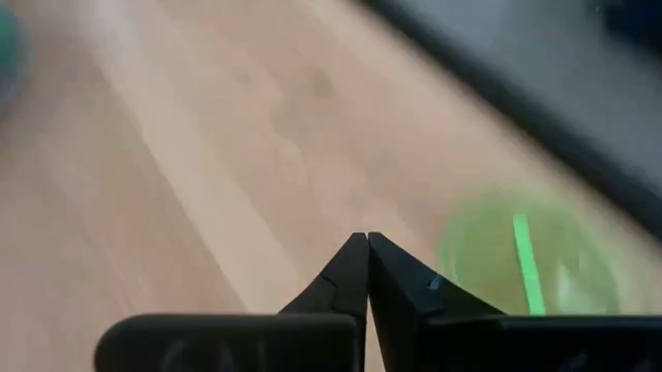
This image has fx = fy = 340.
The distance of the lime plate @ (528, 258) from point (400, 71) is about 9 inches.
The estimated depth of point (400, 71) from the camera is 15 inches.
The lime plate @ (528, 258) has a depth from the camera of 11 inches.
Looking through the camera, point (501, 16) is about 18 inches away.
